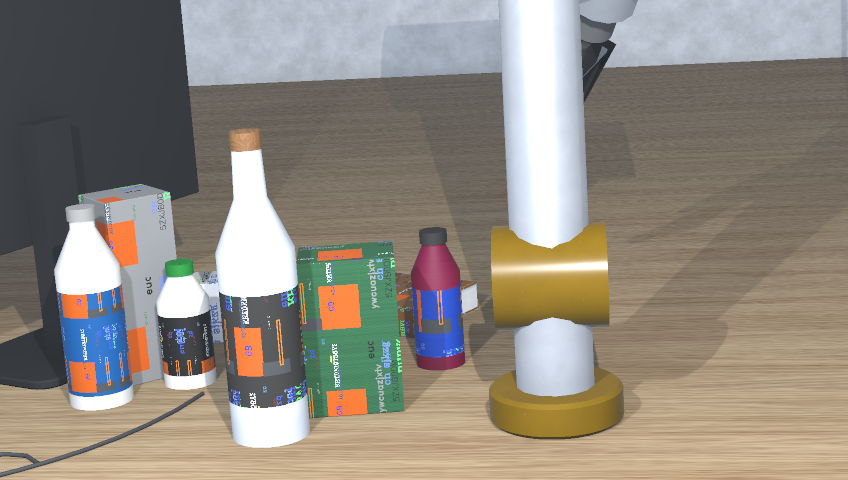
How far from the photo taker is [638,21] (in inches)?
159.08

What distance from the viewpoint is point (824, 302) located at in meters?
1.874

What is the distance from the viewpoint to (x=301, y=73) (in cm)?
419.6

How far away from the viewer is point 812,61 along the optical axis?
3947mm

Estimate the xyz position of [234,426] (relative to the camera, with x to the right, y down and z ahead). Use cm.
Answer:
(-18.3, 18.1, 153.0)

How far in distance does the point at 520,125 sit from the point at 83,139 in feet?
2.061

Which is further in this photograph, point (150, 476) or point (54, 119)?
point (54, 119)

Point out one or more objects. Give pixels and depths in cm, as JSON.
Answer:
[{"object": "bottle", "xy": [185, 329], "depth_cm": 168.9}]

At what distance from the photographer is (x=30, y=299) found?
2124mm

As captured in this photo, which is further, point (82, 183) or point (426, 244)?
point (82, 183)

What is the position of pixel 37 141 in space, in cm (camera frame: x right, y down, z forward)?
(-43.1, -11.0, 176.2)

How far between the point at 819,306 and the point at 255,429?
72.4 cm

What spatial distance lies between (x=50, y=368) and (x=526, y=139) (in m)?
0.646

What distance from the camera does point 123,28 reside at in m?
1.908

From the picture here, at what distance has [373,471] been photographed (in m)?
1.437

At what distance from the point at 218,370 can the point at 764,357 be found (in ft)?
1.961

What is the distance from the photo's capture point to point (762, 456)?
1.414 meters

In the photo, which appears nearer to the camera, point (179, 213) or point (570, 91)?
point (570, 91)
